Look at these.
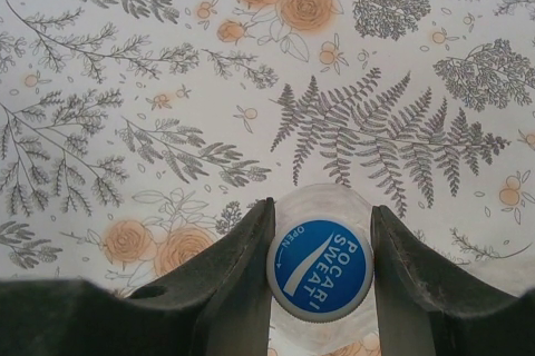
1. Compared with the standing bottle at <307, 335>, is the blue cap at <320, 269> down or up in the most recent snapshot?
Up.
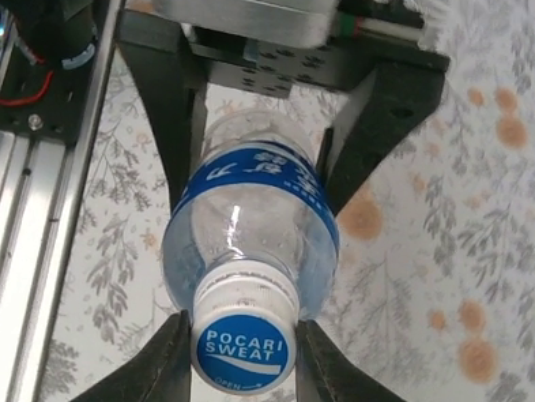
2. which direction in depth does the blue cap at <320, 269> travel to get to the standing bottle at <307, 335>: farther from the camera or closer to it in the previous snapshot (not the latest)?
Farther.
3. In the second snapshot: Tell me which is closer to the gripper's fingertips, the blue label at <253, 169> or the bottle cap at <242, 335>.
The bottle cap.
